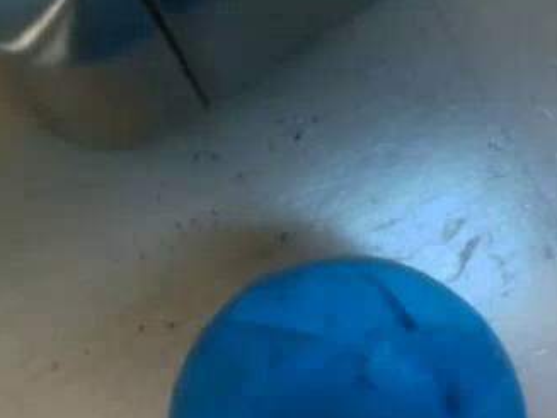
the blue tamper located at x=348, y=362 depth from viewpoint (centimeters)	11.7
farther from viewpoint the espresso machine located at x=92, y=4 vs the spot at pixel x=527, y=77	spot at pixel x=527, y=77
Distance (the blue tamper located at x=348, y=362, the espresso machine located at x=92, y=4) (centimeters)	5.2
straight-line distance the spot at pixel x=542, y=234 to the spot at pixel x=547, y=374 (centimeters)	2.6
